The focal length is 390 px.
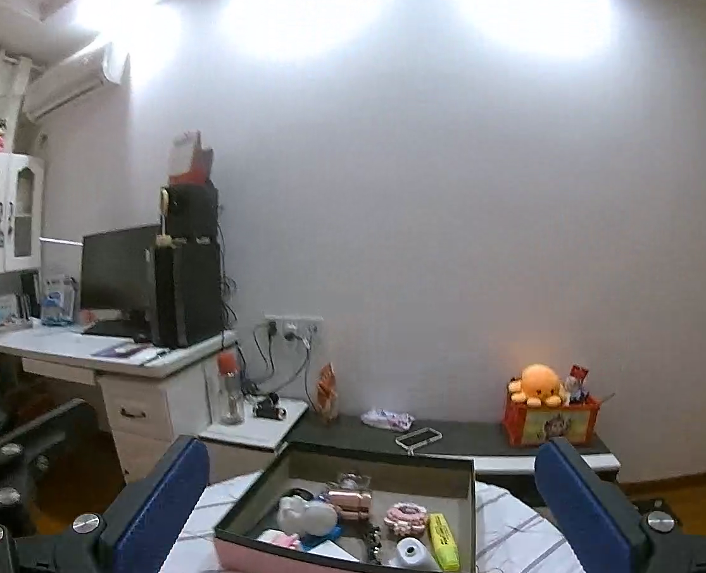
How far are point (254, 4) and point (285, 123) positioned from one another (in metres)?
0.72

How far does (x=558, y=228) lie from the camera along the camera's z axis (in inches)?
51.02

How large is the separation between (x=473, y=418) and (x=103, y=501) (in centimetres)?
165.9

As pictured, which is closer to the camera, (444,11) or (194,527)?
(194,527)

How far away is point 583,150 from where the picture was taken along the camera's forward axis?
125.1cm

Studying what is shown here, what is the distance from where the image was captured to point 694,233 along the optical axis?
45.94 inches

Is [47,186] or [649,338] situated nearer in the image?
[649,338]

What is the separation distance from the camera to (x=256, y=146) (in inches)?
58.50

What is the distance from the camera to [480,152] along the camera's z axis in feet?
4.36

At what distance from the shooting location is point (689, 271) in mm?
1184

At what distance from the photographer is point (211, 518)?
1.370 ft

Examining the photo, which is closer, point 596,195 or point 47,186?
point 596,195

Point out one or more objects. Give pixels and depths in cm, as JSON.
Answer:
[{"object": "yellow highlighter", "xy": [443, 541], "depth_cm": 36.6}, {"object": "white figurine", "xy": [308, 515], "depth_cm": 37.8}, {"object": "white spool", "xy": [409, 553], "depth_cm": 31.3}]

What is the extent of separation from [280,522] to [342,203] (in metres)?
1.20

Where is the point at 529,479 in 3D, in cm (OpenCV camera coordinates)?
(54.4, 58.5, 101.1)

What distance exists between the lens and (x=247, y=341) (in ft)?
5.07

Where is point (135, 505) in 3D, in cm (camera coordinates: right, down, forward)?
(-5.7, 5.4, 7.6)

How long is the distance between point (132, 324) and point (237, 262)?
55.4 centimetres
